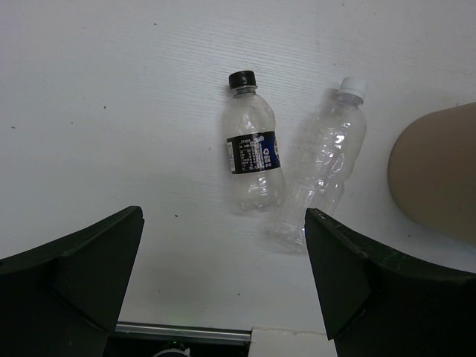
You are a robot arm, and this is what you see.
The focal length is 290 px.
The estimated width of the dark label at 251,152 is 5 centimetres.
By my estimate, the bottle at 248,117 is 31 centimetres from the camera.
Measured in 3D, the distance from the dark label at 251,152 to the white cap at 354,85 is 14 centimetres.
